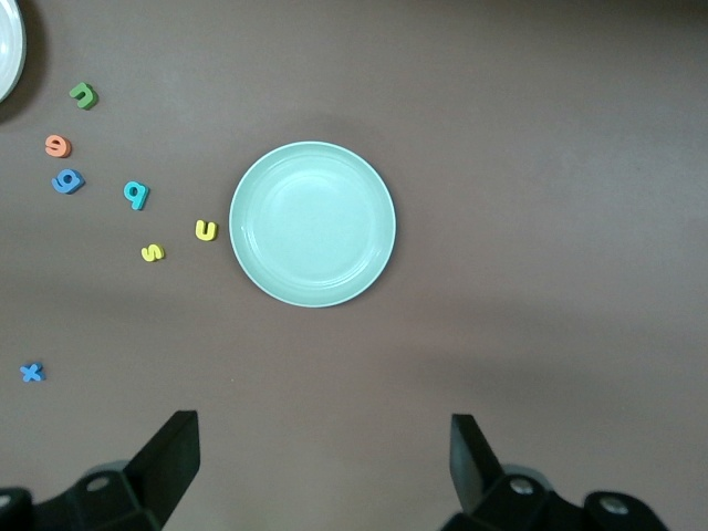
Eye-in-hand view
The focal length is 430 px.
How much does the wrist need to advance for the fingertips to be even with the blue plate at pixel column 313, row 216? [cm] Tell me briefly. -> About 37.8 cm.
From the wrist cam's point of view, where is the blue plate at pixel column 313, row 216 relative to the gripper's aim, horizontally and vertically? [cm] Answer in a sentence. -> I'd say 3.9 cm left and 8.0 cm up.
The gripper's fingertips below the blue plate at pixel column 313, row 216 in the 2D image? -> Yes.
